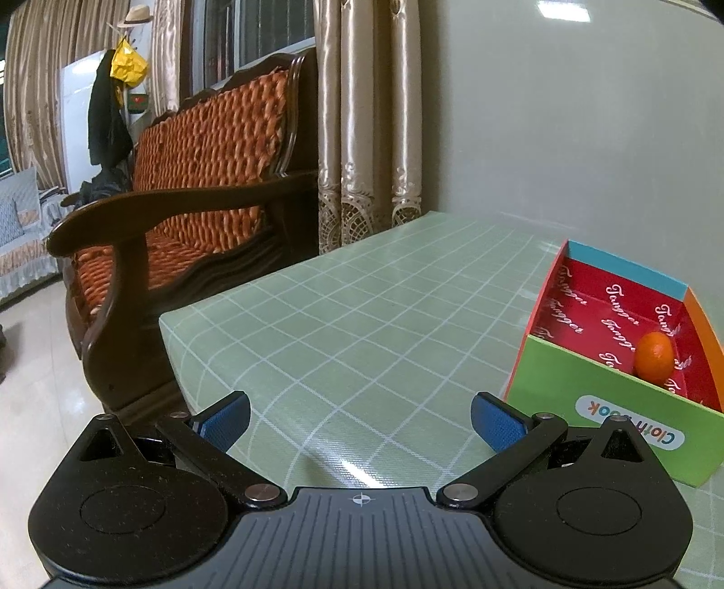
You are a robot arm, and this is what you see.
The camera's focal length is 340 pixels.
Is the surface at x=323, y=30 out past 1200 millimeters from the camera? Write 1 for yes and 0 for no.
0
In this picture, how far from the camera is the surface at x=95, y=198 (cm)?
About 133.1 centimeters from the camera.
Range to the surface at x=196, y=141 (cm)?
About 98.8 centimeters.
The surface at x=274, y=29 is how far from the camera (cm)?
104.7 centimeters.
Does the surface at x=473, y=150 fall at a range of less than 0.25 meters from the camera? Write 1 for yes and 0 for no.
0
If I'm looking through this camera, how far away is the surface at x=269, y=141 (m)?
The camera is 0.715 meters from the surface at x=269, y=141.
